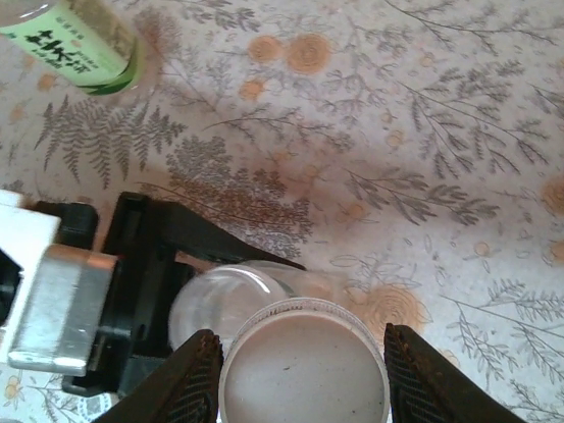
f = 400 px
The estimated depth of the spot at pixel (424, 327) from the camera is 25.8 cm.
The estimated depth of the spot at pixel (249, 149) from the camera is 32.4 cm.
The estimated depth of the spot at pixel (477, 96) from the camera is 28.6 cm.
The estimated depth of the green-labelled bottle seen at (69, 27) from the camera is 26.6 cm.
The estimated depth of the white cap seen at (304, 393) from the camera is 8.8 cm.
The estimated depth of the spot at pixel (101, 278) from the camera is 13.6 cm.
